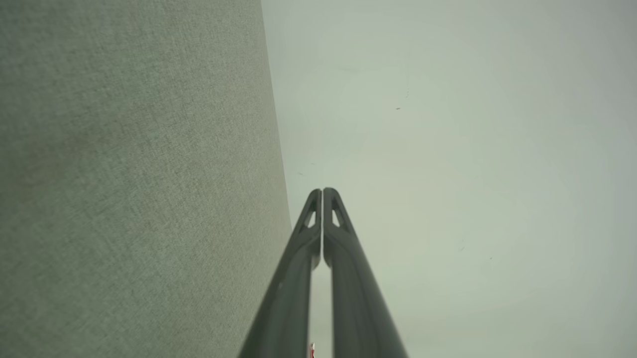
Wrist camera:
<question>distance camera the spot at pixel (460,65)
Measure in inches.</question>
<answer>Maybe 16.8 inches.</answer>
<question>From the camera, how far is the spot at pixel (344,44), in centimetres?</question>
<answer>I'd estimate 41.5 centimetres.</answer>
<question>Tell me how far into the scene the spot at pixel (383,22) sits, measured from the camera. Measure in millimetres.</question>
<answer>402 millimetres or so.</answer>
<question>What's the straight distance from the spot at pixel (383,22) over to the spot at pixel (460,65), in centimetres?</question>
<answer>They're about 16.1 centimetres apart.</answer>
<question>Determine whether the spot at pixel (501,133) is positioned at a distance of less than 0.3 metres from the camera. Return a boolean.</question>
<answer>False</answer>
